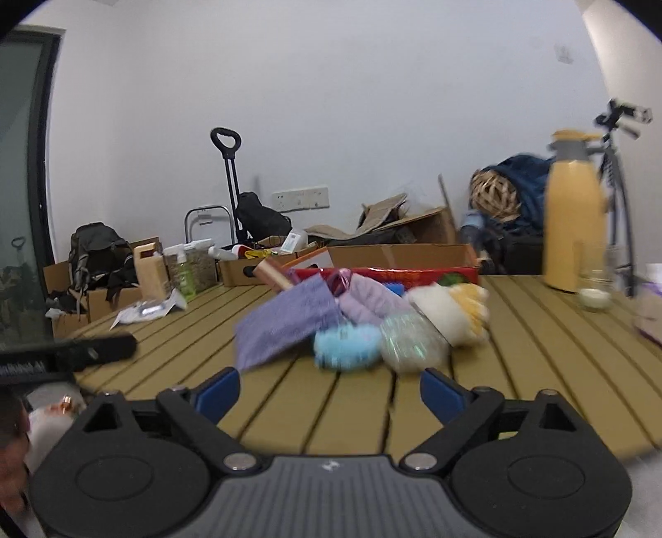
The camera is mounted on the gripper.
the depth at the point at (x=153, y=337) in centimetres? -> Somewhere near 45.5 cm.
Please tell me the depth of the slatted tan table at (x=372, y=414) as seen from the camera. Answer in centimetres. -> 24.5 cm or so.
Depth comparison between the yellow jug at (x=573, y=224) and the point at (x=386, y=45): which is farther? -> The point at (x=386, y=45) is farther.
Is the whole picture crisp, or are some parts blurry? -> Some parts are blurry, and the image looks a little soft overall.
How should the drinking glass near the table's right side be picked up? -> Gently, gripping its sides
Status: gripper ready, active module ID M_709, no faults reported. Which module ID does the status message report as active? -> M_709
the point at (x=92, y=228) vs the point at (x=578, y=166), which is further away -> The point at (x=92, y=228), it's more distant.
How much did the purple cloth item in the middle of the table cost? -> I can't tell its price from a photo.
